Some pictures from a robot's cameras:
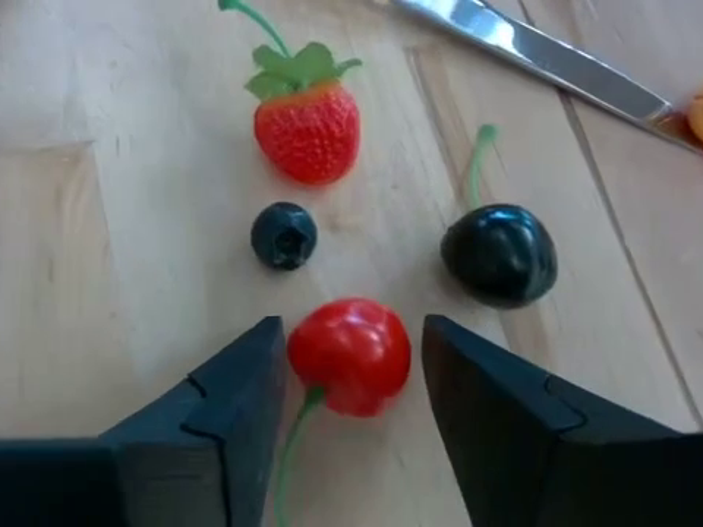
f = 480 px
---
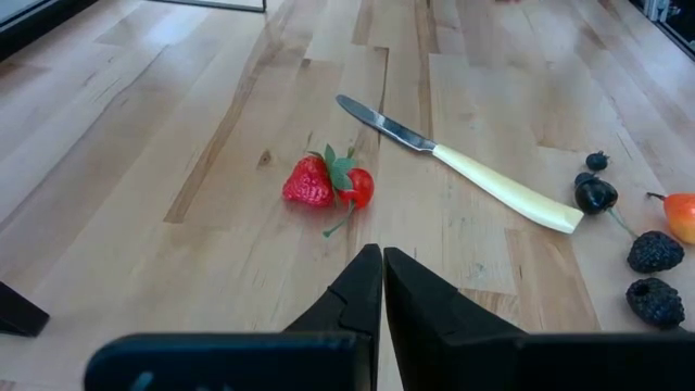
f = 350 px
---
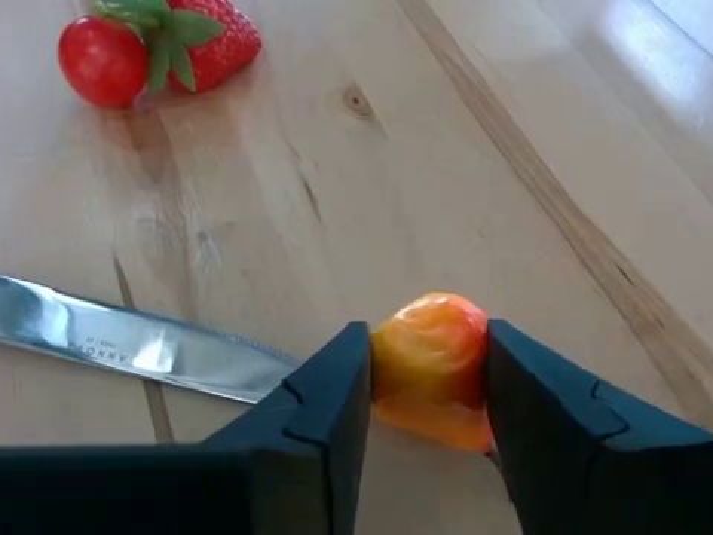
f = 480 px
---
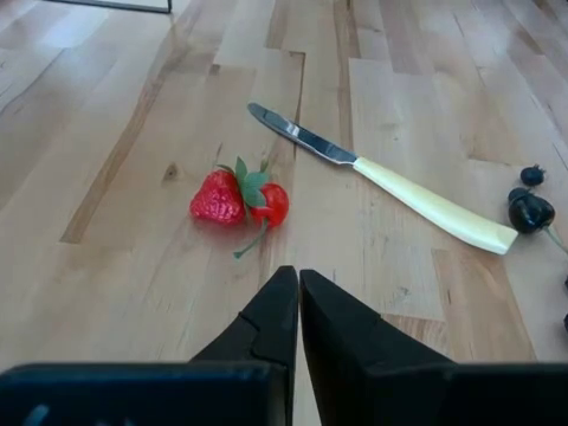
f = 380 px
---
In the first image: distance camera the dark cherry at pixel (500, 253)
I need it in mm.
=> 106
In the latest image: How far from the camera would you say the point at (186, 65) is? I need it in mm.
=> 355
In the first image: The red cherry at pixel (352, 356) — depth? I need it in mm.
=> 96
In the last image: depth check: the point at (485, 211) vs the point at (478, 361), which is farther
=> point at (485, 211)
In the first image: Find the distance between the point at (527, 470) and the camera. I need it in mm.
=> 68
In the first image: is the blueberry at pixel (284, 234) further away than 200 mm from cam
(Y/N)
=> N.
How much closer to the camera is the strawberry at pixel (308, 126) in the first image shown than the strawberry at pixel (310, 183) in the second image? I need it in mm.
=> 114
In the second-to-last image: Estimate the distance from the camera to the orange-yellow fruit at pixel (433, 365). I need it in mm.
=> 96
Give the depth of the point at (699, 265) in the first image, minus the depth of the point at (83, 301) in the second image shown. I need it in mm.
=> -42
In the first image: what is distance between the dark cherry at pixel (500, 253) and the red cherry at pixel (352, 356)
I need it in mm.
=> 40
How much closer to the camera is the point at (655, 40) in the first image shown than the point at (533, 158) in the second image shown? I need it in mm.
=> 122
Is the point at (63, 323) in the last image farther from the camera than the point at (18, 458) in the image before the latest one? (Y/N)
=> Y.
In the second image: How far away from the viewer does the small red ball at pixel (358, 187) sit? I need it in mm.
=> 225
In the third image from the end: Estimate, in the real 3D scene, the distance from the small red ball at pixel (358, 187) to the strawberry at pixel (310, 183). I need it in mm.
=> 31
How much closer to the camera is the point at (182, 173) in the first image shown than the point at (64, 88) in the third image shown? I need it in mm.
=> 48
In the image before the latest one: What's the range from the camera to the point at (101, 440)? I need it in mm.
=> 111
